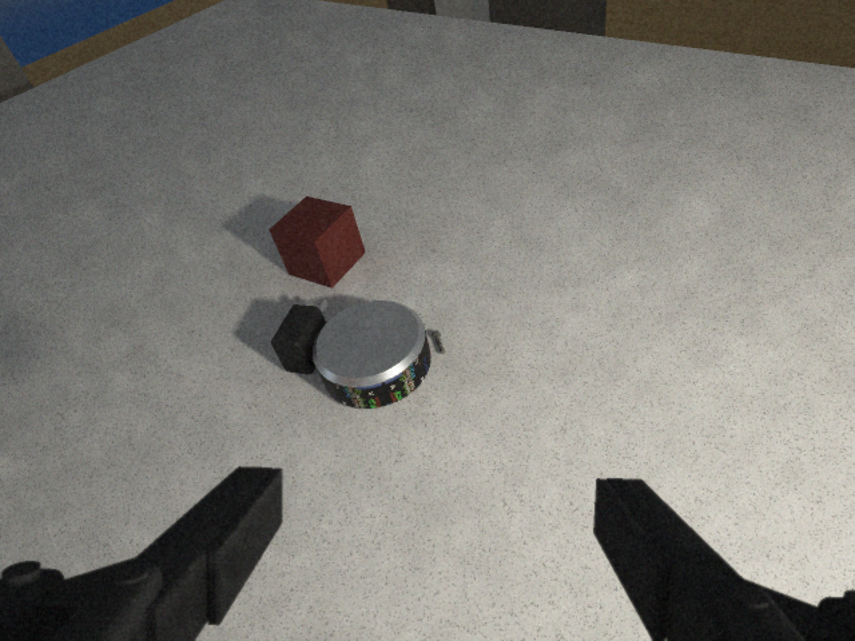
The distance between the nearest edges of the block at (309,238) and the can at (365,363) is 69 mm.
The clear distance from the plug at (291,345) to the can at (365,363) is 6 mm.
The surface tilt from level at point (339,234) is 90°.
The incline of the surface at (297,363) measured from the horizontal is 90°.
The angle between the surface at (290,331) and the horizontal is 1°.
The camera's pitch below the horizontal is 44°.
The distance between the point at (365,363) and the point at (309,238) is 145 mm.
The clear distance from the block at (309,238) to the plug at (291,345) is 41 mm.
